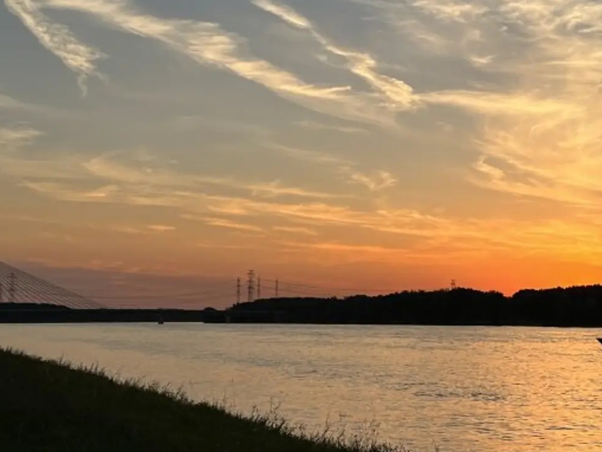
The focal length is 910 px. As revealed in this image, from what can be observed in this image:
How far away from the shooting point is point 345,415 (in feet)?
162

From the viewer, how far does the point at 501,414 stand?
55690 millimetres

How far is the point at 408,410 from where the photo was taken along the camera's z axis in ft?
179

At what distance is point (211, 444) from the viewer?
22165mm

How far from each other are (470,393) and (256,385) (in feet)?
54.5

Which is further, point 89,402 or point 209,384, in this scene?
point 209,384

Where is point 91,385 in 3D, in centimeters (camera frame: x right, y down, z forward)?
(-864, 659, 3833)

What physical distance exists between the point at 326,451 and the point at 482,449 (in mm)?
18388

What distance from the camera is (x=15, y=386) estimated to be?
33267mm

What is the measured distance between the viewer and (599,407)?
63.5 metres

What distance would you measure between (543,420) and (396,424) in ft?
37.4

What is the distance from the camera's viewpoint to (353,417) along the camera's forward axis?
4911 centimetres

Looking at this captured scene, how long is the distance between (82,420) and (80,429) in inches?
63.6

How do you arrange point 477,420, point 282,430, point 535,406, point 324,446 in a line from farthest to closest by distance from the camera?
point 535,406, point 477,420, point 282,430, point 324,446

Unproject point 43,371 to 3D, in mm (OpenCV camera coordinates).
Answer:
(-12233, 6944, 44275)

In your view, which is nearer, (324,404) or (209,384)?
(324,404)

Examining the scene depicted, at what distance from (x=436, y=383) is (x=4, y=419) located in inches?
2339

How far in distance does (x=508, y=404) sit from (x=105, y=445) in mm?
46646

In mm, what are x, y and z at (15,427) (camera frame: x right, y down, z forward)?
(-6741, 4757, 22023)

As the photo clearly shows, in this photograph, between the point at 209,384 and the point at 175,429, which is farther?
the point at 209,384

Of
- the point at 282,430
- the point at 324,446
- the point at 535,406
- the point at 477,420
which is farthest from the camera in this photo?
the point at 535,406

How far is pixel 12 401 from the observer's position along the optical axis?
27371 millimetres

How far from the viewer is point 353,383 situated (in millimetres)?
74255
